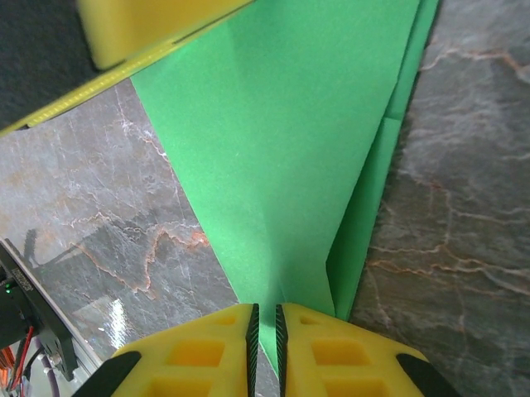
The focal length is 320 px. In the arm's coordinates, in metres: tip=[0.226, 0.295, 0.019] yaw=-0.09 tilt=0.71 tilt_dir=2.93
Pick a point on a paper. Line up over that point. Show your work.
Paper: pixel (289, 141)
Going straight down, the gripper lands at: (274, 313)
Offset right in the image ≈ 0.004 m
Offset up in the image ≈ 0.052 m
Image right, in the arm's axes = (cos(yaw), sin(yaw)) = (cos(-0.09), sin(-0.09)) = (0.996, -0.090)
Image up, in the arm's axes = (-sin(yaw), cos(yaw)) = (0.090, 0.996)
Move = offset right × image right + offset up × image up = 0.004 × (0.996, -0.090) + 0.052 × (0.090, 0.996) = (0.009, 0.051) m
New position = tip + move = (0.226, 0.295) + (0.009, 0.051) = (0.235, 0.346) m
Length of the move = √(0.009² + 0.051²) = 0.052 m
Lined up before the move (within 0.02 m)? 0.052 ≥ 0.02, so no
